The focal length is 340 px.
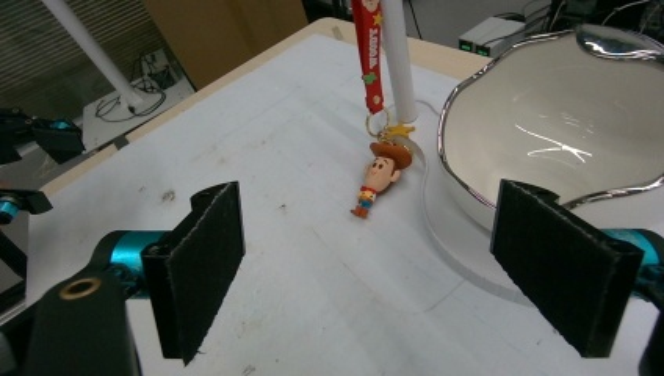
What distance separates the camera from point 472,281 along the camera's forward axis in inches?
8.98

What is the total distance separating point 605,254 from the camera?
0.062 meters

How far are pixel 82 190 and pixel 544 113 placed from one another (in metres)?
0.540

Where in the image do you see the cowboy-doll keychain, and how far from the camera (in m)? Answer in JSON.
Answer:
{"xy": [379, 182], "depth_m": 0.292}

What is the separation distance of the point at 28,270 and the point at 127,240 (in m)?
0.429

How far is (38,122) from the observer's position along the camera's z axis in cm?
32.9

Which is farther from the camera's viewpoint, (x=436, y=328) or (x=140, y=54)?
(x=140, y=54)

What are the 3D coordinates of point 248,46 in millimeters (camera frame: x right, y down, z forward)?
(-430, -728, 1748)

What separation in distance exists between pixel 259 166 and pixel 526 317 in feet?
0.936

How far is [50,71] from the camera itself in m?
2.220

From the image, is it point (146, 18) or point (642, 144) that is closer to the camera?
point (642, 144)

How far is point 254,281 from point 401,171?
162mm

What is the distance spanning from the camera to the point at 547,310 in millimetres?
79

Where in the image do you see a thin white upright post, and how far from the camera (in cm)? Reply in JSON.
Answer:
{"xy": [398, 60], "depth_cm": 29.6}

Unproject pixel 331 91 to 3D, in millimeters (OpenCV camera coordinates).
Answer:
(-1, -125, 445)

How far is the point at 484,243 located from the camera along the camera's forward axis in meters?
0.233

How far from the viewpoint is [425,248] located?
257mm

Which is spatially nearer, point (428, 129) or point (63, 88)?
point (428, 129)

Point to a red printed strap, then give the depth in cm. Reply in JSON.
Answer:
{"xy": [365, 52], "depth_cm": 27.6}

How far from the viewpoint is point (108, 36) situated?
212.9cm
